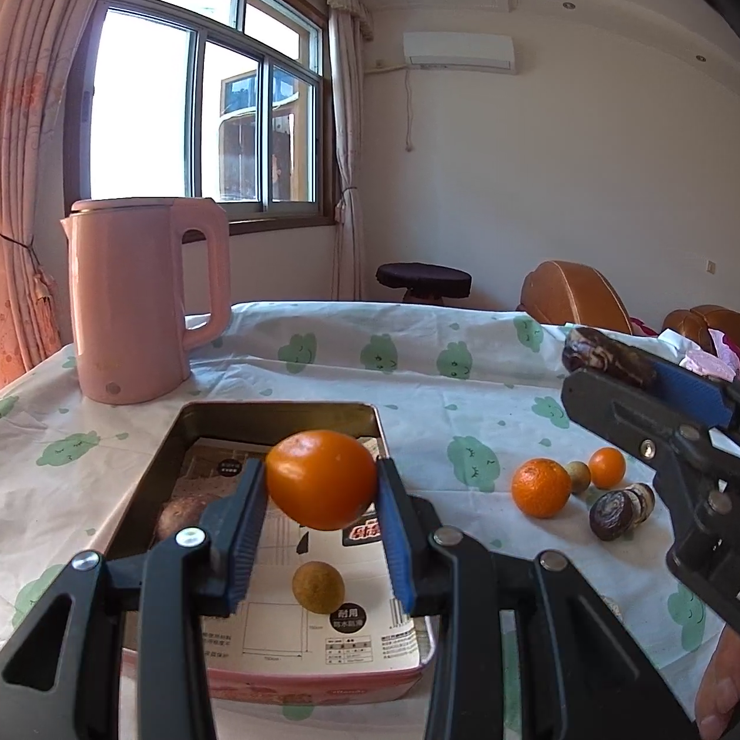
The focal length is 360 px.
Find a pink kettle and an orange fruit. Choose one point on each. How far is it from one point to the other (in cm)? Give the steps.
Pink kettle: at (135, 340), depth ≈ 33.8 cm
Orange fruit: at (318, 473), depth ≈ 10.8 cm
Offset across the image ≈ 20.3 cm
Depth offset = 33.8 - 10.8 = 23.0 cm
Straight-line distance = √(offset across the image² + depth offset²) = √(20.3² + 23.0²) = 30.7 cm
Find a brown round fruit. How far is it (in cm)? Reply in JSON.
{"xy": [318, 587], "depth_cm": 15.8}
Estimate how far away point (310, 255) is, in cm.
210.8
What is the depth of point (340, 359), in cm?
43.4
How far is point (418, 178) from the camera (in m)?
2.207
